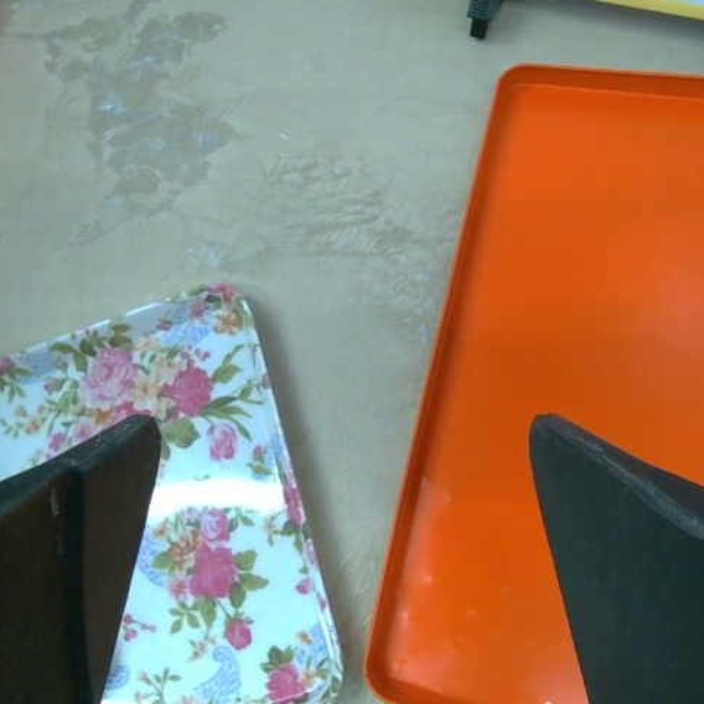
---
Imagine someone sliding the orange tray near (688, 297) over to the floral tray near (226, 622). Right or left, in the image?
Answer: Left
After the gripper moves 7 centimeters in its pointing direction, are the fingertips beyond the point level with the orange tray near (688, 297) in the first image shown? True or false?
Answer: False
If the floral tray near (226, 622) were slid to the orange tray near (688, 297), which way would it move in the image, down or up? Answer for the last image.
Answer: Up
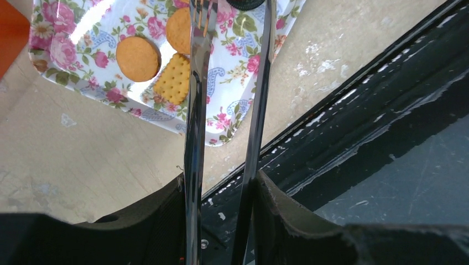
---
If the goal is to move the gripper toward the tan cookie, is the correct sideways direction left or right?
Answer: Left
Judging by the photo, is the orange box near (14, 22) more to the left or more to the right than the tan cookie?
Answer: Left
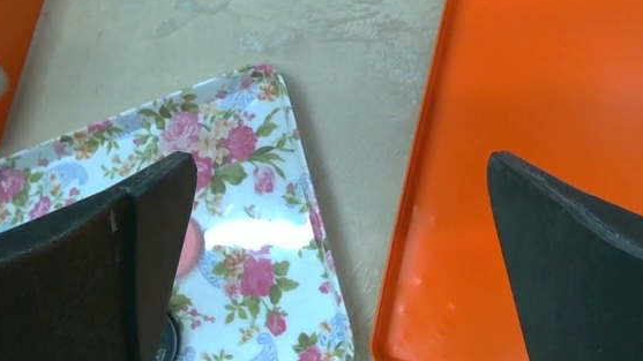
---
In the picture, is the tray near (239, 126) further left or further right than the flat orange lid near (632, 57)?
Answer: Left
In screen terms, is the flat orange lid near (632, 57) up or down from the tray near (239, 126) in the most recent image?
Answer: Up
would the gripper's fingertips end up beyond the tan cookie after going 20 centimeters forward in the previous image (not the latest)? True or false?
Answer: True
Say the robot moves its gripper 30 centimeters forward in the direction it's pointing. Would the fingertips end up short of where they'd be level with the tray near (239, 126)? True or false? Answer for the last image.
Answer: False
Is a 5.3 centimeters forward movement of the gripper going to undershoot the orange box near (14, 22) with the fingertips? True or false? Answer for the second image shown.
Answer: True
